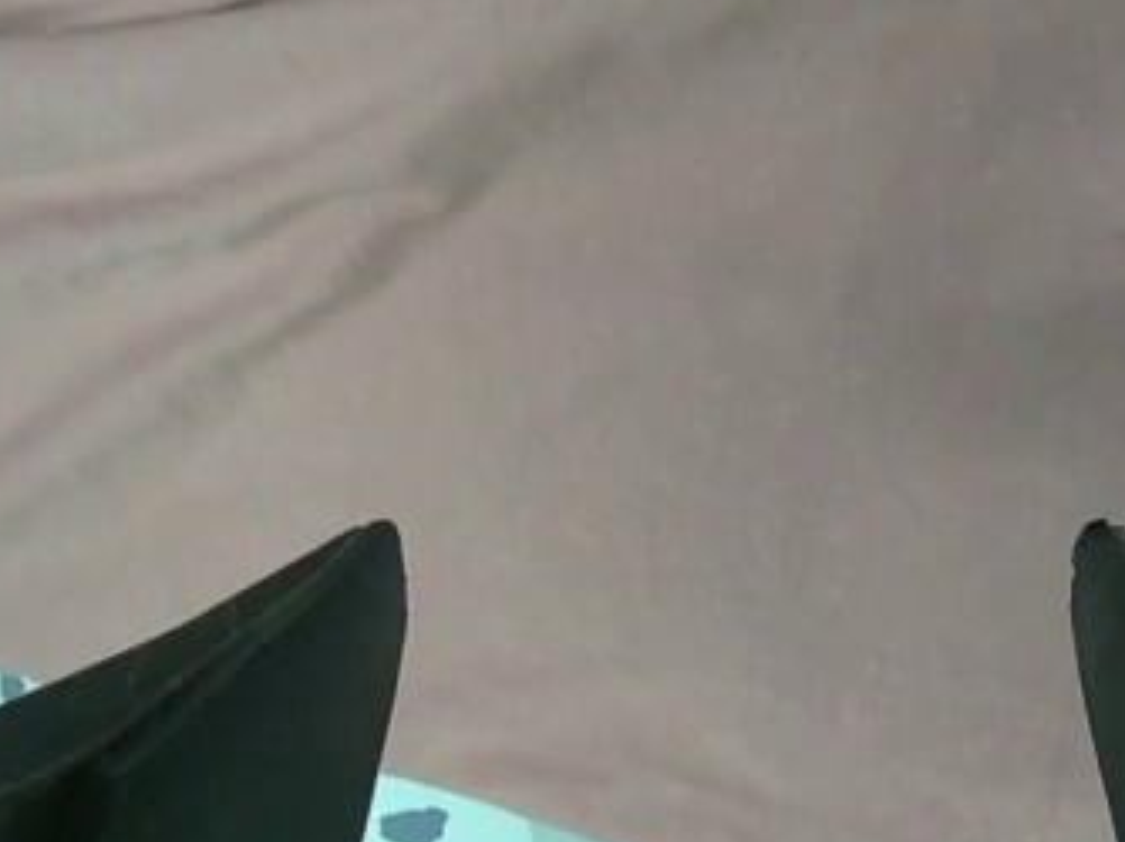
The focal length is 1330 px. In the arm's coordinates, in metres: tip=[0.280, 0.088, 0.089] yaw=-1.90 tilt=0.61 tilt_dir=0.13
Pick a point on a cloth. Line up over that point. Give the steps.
Cloth: at (678, 89)
Spot straight below the gripper: (883, 349)
Offset right in the image ≈ -0.034 m
Offset up in the image ≈ 0.042 m
Image right, in the arm's axes = (cos(yaw), sin(yaw)) = (cos(-1.90), sin(-1.90)) = (-0.323, -0.946)
Image up, in the arm's axes = (-sin(yaw), cos(yaw)) = (0.946, -0.323)
Move = offset right × image right + offset up × image up = -0.034 × (-0.323, -0.946) + 0.042 × (0.946, -0.323) = (0.051, 0.019) m
Goal = tip + move = (0.280, 0.088) + (0.051, 0.019) = (0.331, 0.107) m
Distance to move = √(0.051² + 0.019²) = 0.054 m
Lined up before moving (within 0.02 m)? 0.054 ≥ 0.02, so no
